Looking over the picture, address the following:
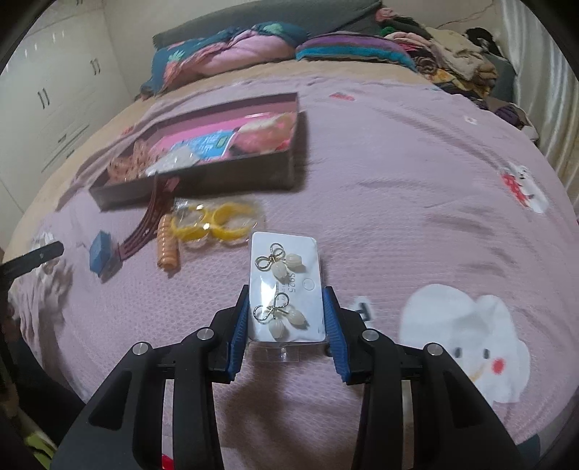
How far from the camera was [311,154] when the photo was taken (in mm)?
240

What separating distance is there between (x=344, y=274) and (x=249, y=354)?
79 mm

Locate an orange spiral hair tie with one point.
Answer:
[167,248]

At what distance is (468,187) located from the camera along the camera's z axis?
17.4cm

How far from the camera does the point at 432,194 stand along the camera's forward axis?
173mm

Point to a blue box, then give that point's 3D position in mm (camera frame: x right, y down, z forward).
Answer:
(100, 250), at (-184, 12, 160)

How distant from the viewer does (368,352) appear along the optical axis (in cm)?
6.9

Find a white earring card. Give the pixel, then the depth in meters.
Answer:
[286, 286], 0.116 meters

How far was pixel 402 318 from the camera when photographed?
11.8 cm

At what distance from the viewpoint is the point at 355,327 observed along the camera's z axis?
8.2 cm

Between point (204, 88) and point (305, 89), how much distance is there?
1.878 ft

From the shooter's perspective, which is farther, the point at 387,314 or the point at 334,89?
the point at 334,89

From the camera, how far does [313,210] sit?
18.3 centimetres

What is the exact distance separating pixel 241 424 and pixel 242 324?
2.77 inches

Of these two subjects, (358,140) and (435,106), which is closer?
(358,140)

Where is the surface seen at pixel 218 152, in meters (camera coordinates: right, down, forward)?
(-0.094, -0.115, 0.277)

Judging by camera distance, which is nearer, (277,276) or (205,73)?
(277,276)

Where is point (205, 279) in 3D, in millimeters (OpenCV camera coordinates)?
(-62, 31, 157)

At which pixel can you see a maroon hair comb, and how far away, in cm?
[145,226], 19.0 cm

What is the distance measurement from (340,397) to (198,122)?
0.460 metres

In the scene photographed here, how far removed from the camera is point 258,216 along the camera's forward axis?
181 millimetres
